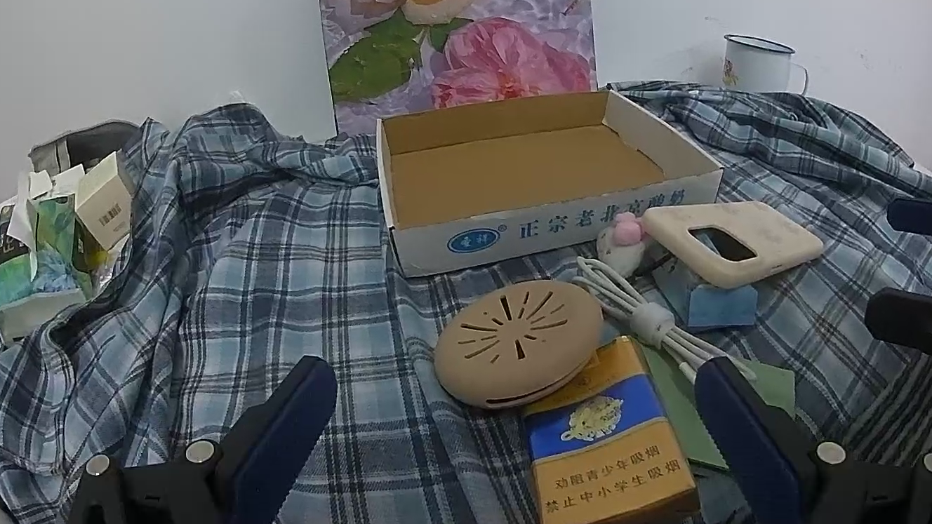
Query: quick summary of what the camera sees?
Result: Two dark gripper jaws face a plaid cloth holding an open cardboard box, a bundled white cable, a phone case and other small items, with a floral picture behind.
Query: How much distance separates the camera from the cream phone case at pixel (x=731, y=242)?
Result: Roughly 22.7 cm
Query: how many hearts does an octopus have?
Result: An octopus has three hearts.
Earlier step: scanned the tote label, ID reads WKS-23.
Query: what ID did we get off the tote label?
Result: WKS-23
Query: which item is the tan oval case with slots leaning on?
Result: It's resting partly on the yellow and blue pack.
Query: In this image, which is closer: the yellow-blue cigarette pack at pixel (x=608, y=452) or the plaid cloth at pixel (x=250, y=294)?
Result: The yellow-blue cigarette pack
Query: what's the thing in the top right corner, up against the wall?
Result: a white enamel mug
